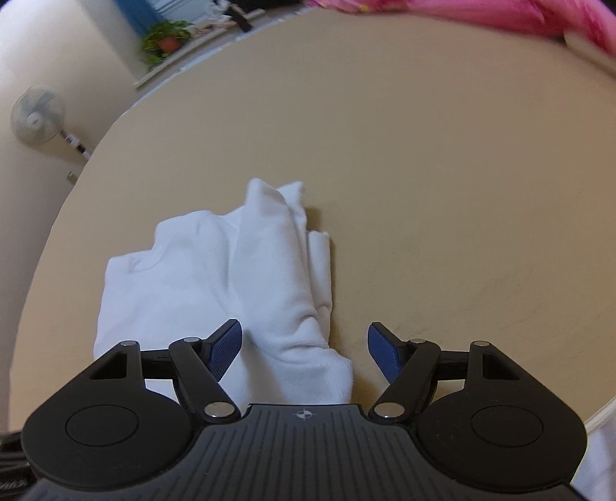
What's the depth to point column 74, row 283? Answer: 41.0 cm
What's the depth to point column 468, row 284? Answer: 18.1 cm
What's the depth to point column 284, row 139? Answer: 36.7 cm
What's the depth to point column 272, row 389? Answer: 14.9 cm
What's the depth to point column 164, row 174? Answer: 46.1 cm
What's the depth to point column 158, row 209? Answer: 39.8 cm
